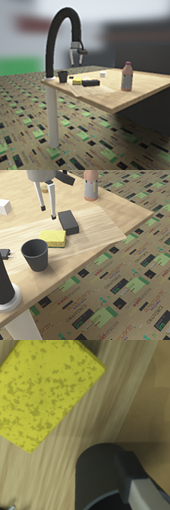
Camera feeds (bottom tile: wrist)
In the pointing direction, the distance still to close between the jaws and the sponge near column 37, row 385 is 9.3cm.
Centering the tool tip on the sponge near column 37, row 385 calls for a sideways translation of 0.5cm to the left.
